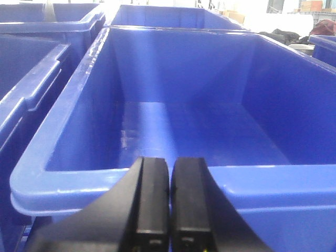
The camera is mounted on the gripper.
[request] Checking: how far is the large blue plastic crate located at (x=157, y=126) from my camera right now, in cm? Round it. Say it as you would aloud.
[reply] Fifty-one centimetres.
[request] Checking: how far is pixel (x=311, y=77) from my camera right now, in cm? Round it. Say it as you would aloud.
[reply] Thirty-nine centimetres.
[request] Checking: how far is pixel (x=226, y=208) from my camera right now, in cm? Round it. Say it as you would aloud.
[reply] Eight centimetres.
